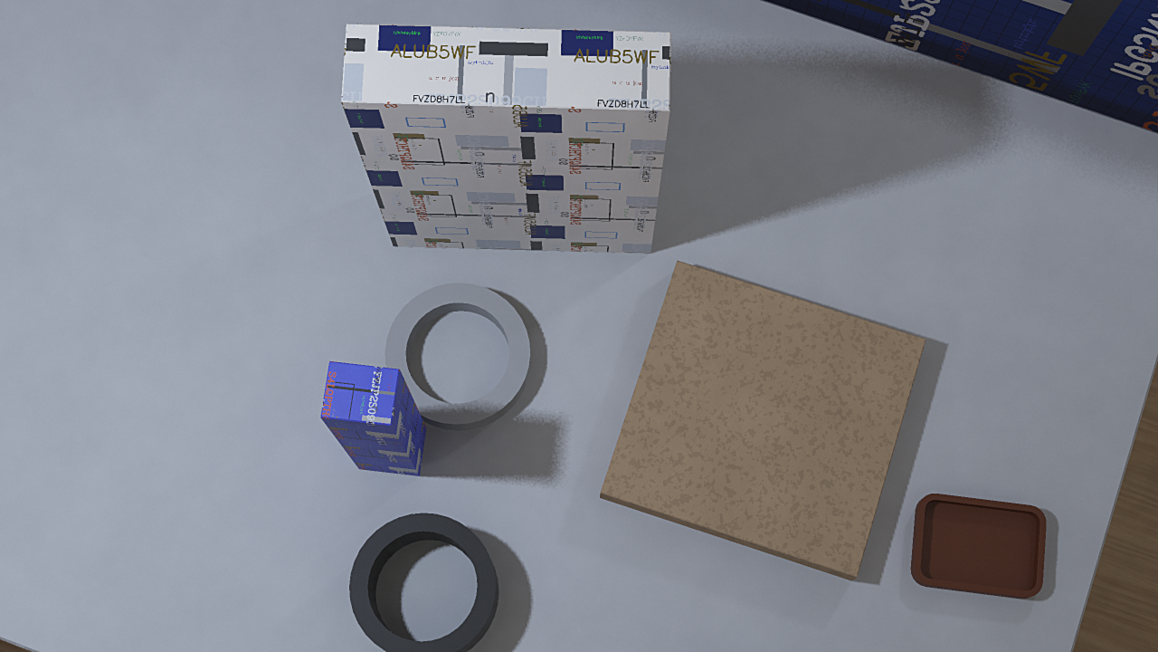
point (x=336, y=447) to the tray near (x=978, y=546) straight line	47 cm.
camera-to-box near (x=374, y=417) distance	107 cm.
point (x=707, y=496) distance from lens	123 cm.
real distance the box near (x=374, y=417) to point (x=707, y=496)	28 cm.
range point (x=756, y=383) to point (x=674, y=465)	9 cm.
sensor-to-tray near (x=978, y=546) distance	124 cm.
